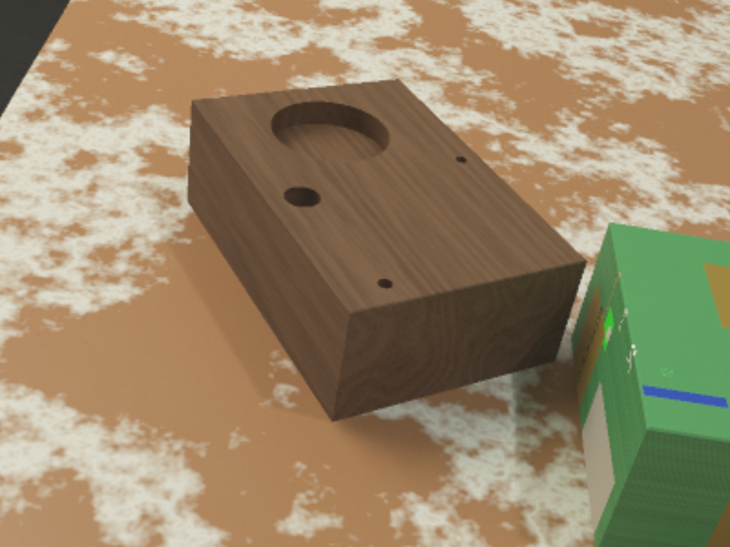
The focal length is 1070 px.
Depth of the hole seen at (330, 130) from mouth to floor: 12 millimetres
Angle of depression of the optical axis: 36 deg
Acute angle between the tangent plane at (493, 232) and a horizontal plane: 0 deg
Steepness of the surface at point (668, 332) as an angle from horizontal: 0 deg
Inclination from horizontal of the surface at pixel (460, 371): 90 deg
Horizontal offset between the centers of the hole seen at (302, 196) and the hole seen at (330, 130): 58 millimetres
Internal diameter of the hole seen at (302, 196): 15 millimetres
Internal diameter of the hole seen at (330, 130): 53 millimetres
